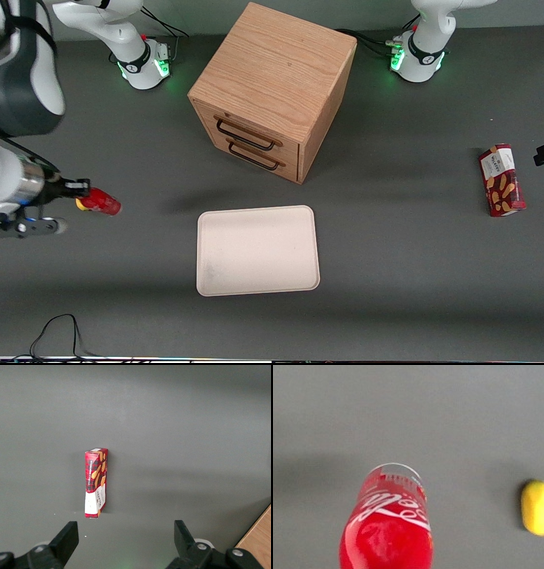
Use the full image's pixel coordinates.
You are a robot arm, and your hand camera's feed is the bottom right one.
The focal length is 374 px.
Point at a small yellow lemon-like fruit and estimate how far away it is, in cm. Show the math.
Location: (540, 507)
Opposite edges: (540, 480), (540, 536)
Span in the image = 536 - 480 = 56 px
Actual span ≈ 8.1 cm
Depth = focal length * actual span / span in the image = 374 * 8.1 / 56 = 54.1 cm
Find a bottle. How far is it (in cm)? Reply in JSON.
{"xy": [386, 535], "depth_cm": 18.2}
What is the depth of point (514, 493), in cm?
55.1
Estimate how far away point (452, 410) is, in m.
0.502
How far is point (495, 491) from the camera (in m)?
0.548
